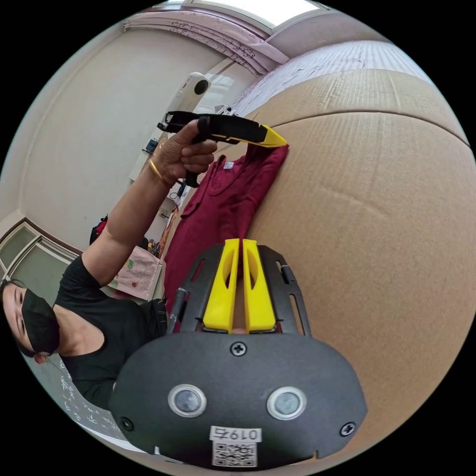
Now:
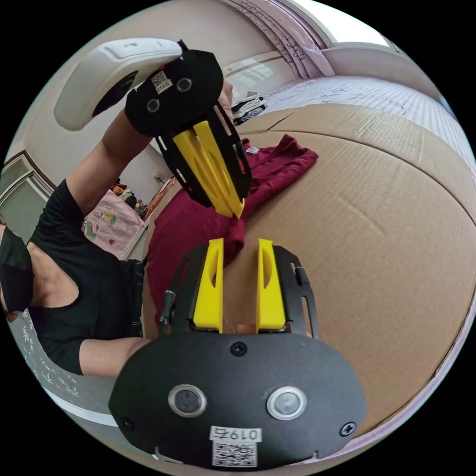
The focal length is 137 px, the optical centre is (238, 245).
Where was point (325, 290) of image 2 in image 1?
[323, 310]
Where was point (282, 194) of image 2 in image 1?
[262, 204]
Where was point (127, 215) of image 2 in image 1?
[142, 257]
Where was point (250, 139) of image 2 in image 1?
[225, 154]
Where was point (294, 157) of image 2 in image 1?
[265, 158]
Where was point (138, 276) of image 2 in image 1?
[160, 315]
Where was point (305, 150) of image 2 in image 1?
[273, 147]
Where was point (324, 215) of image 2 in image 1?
[307, 216]
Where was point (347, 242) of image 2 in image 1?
[342, 242]
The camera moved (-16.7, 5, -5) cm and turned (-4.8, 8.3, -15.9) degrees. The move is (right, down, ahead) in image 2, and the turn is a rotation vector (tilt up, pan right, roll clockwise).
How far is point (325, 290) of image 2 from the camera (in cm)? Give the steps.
In image 1: (323, 310)
Lens distortion: too large to triangulate
Depth by eye ~ 41.0 cm
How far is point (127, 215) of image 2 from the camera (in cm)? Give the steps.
In image 1: (142, 257)
Lens distortion: too large to triangulate
Depth by eye ~ 364.4 cm
